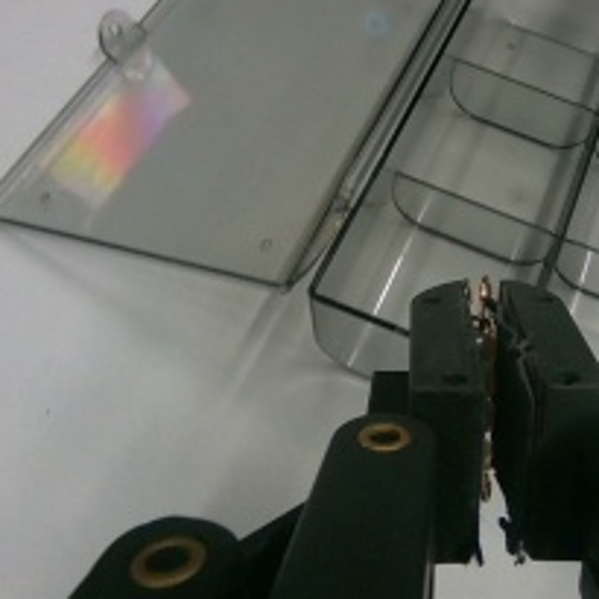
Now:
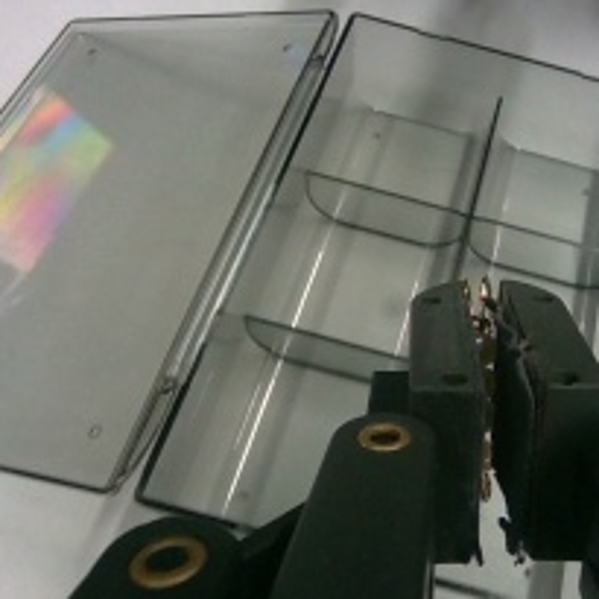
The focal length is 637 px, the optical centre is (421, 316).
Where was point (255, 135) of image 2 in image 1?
[399, 33]
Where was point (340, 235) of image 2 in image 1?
[473, 128]
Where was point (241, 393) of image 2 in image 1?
[377, 250]
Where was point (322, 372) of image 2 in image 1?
[451, 242]
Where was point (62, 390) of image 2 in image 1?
[219, 227]
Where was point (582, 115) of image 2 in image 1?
out of view
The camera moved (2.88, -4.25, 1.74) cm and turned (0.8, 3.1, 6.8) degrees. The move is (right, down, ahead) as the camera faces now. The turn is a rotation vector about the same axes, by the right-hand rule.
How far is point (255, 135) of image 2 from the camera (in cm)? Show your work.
In image 1: (399, 33)
Lens distortion: small
Without the rotation = (399, 33) rotated by (-0.8, -3.1, -6.8) degrees = (332, 49)
Parallax in y = 49 - 135 = -86 px
Pixels from centre = 49 - 316 = -267 px
Depth = (focal length · move down - pixels from centre · move ahead) / parallax = (637 · (-4.25) - (-267) · 1.74) / (-86) = (-2707.25 - (-464.58)) / (-86) = -2242.67 / (-86) = 26.1 cm
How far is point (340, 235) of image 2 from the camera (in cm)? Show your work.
In image 1: (473, 128)
Lens distortion: small
Without the rotation = (473, 128) rotated by (-0.8, -3.1, -6.8) degrees = (416, 135)
Parallax in y = 135 - 235 = -100 px
Pixels from centre = 135 - 316 = -181 px
Depth = (focal length · move down - pixels from centre · move ahead) / parallax = (637 · (-4.25) - (-181) · 1.74) / (-100) = (-2707.25 - (-314.94)) / (-100) = -2392.31 / (-100) = 23.9 cm
